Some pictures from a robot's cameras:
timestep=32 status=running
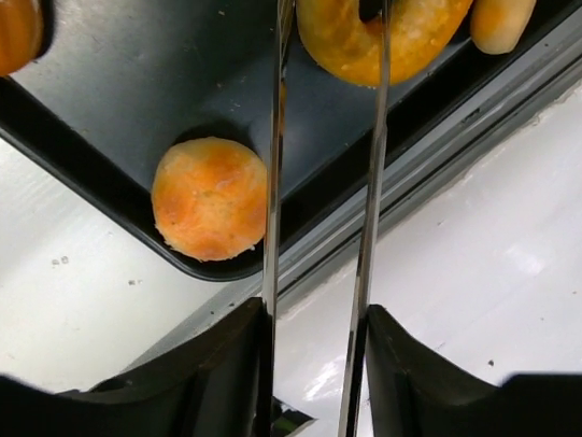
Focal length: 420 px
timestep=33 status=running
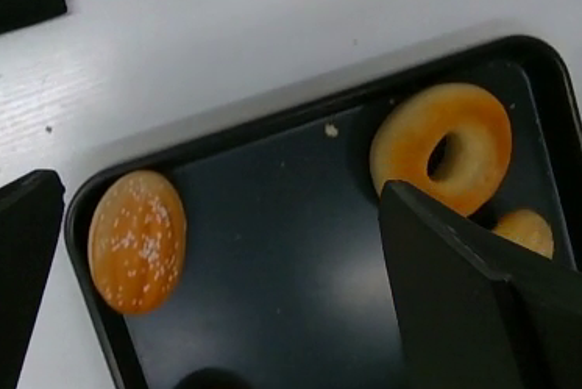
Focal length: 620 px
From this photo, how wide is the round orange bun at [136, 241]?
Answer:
About 5.4 cm
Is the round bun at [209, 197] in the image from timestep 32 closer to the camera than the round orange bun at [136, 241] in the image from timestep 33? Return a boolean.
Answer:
True
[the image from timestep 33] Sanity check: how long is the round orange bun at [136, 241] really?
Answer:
About 8.0 cm
